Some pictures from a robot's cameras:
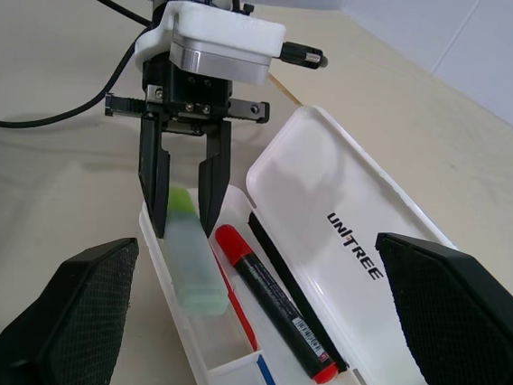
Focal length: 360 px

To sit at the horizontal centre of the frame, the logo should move left.
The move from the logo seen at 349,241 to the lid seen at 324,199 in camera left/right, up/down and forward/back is 1.2 cm to the left, 2.8 cm up and 1.6 cm forward.
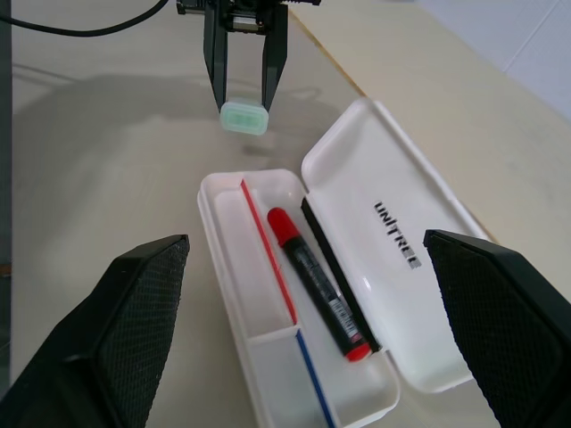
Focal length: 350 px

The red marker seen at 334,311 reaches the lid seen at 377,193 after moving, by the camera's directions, 3.3 cm to the right, 7.9 cm up and 1.4 cm forward.
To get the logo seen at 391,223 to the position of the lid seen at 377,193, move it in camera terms 0.6 cm to the left, 2.0 cm up and 1.1 cm forward.
